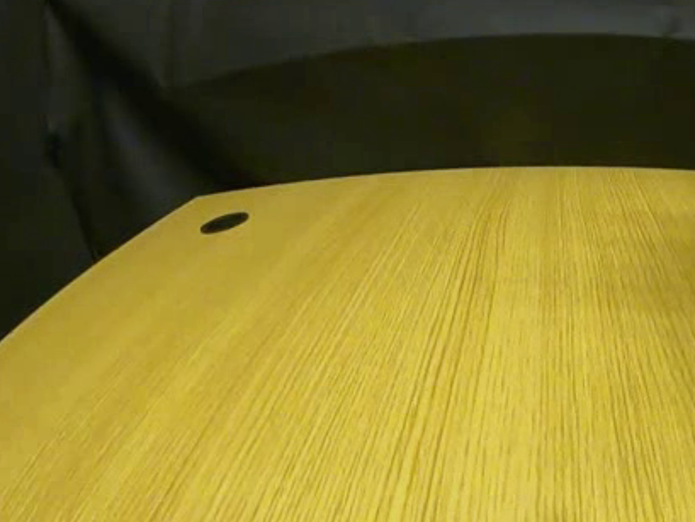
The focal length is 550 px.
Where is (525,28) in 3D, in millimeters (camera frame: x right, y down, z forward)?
(163, -302, 534)

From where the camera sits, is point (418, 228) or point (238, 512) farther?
point (418, 228)

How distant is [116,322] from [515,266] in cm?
29.3

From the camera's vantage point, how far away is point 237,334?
0.320 m

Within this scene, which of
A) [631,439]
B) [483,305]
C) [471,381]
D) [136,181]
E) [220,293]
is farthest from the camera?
[136,181]

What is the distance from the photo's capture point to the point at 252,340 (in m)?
0.307

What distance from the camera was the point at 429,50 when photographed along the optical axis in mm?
570

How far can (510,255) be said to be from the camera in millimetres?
353

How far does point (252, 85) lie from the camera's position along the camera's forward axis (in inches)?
25.22

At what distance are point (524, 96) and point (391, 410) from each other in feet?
1.542

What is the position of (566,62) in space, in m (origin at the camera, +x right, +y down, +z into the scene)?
(0.211, -0.260, 0.531)

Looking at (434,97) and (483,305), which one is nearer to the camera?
(483,305)

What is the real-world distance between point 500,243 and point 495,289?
0.076 m

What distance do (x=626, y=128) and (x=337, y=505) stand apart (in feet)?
1.789

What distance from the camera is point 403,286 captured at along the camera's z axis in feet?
1.099

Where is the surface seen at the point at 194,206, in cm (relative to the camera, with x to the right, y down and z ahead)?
(-19.3, -8.3, 66.0)

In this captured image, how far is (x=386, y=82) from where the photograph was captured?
59.9 centimetres

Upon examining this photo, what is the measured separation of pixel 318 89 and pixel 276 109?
5.9 centimetres

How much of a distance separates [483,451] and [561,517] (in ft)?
0.147

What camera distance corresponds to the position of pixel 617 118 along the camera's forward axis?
0.536 m

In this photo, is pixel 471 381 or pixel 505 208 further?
pixel 505 208

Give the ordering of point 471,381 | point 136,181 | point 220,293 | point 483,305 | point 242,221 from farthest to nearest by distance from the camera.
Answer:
1. point 136,181
2. point 242,221
3. point 220,293
4. point 483,305
5. point 471,381

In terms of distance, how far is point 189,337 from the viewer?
33.2 cm
